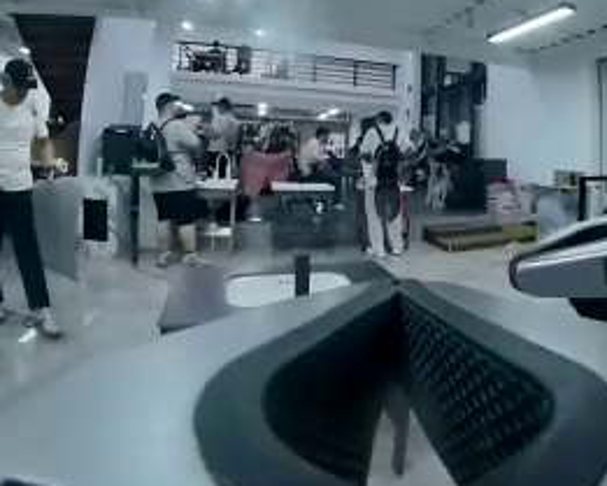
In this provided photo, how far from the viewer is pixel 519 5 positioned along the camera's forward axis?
235.6 centimetres

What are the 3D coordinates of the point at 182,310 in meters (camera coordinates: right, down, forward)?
(-0.358, 0.209, 1.120)

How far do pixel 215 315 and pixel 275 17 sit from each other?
3774mm

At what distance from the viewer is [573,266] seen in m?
0.191

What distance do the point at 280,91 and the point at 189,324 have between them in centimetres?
464.7

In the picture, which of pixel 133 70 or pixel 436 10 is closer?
pixel 436 10

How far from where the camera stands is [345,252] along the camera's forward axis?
439.1cm

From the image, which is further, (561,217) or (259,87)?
(259,87)

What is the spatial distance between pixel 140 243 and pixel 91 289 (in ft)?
4.087

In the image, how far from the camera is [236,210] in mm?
4546

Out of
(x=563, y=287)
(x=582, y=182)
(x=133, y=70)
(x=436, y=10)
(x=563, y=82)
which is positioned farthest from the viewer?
(x=133, y=70)

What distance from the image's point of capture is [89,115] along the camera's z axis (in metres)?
4.045

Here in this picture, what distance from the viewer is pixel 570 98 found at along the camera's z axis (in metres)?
3.547

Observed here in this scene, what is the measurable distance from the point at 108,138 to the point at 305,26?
276.4 centimetres

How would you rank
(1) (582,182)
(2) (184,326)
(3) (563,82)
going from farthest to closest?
(3) (563,82) > (1) (582,182) > (2) (184,326)

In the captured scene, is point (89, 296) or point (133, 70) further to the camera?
point (133, 70)

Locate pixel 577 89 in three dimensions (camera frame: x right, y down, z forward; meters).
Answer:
(3.601, -1.784, 3.403)

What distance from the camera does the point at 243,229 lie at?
4.446 m

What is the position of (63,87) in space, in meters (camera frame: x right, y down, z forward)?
(-3.663, -1.955, 4.601)

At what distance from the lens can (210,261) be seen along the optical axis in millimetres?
3909

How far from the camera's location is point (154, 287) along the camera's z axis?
320.7 centimetres

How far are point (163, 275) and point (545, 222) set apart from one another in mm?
4421

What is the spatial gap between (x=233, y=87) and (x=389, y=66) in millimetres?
2439
